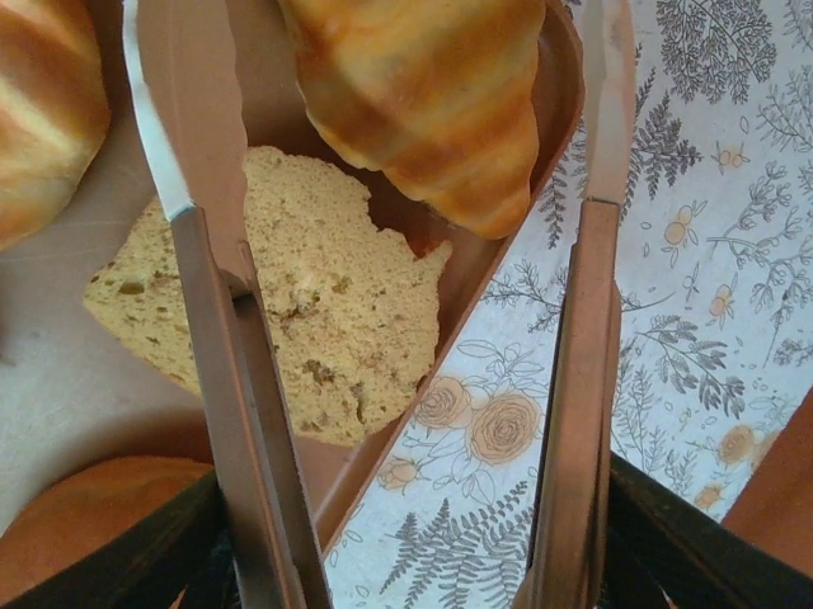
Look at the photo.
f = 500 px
Prompt: A horizontal line sweeps down the photo from the top edge. Which of the croissant seen at [419, 102] or the pale slice seen at [318, 317] does it touch first?
Response: the croissant

Prompt: In OpenGL-style texture coordinates with v = 0 at the bottom of the image, which has the greater v, the croissant seen at [419, 102] or the pale slice seen at [318, 317]?
Response: the croissant

